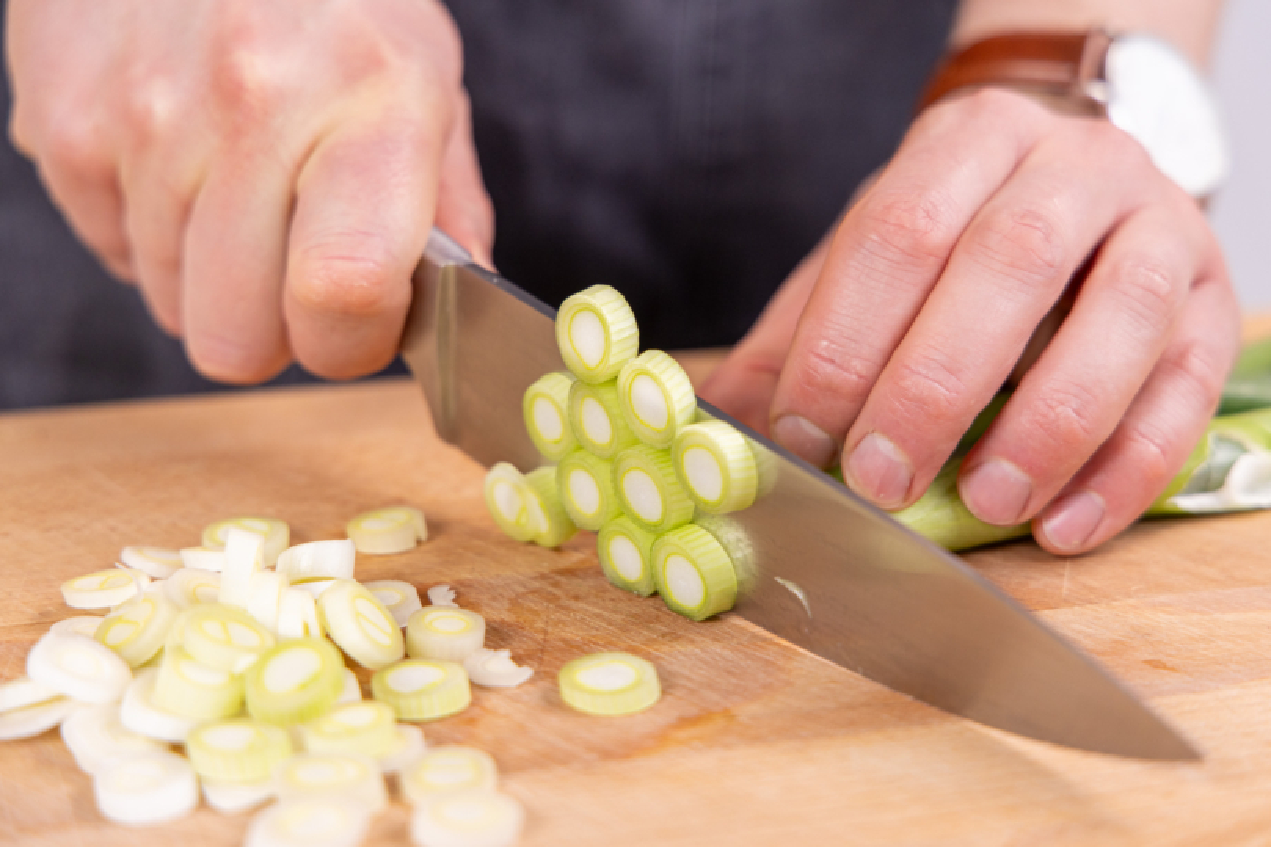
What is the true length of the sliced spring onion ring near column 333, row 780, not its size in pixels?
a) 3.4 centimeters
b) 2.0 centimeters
b)
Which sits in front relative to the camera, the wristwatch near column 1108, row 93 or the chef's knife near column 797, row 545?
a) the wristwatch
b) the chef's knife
b)
